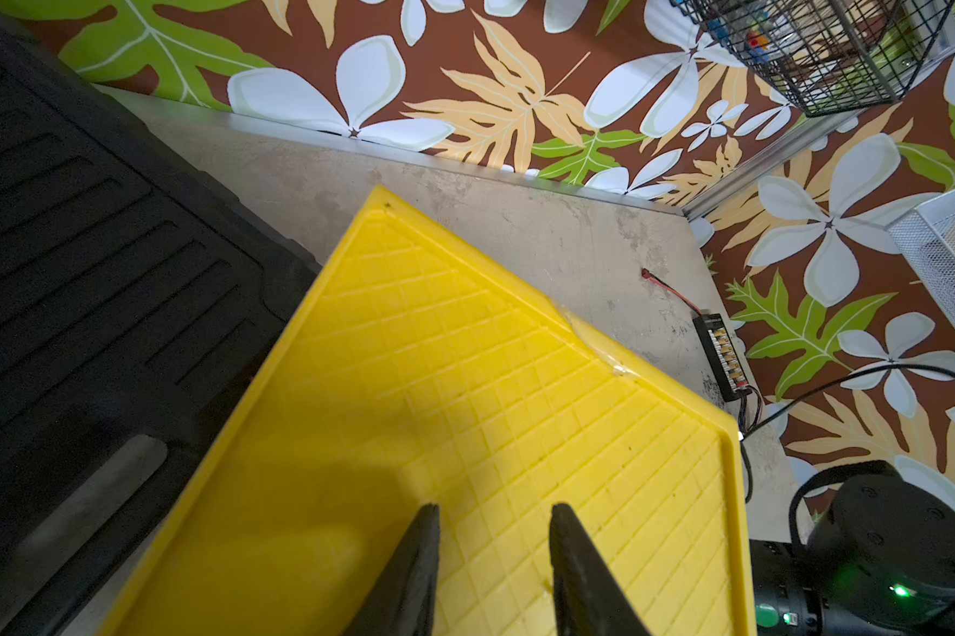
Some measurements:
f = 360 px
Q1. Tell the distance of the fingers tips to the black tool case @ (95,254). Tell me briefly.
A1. 247mm.

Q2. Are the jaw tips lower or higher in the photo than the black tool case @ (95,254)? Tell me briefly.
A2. In the photo, the jaw tips appear lower than the black tool case @ (95,254).

